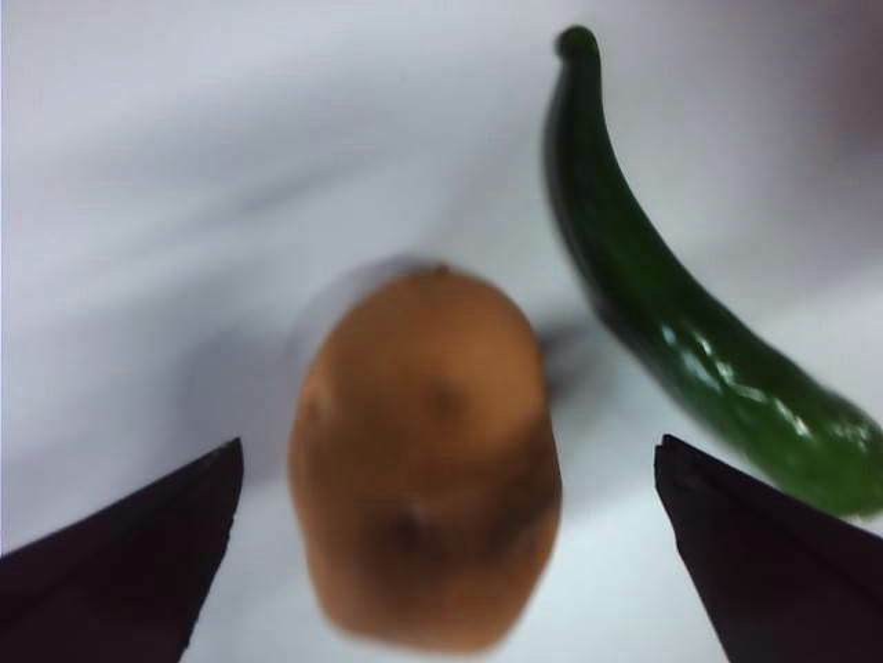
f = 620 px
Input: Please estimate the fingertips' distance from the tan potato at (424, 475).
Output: Around 0.3 in to the tan potato at (424, 475).
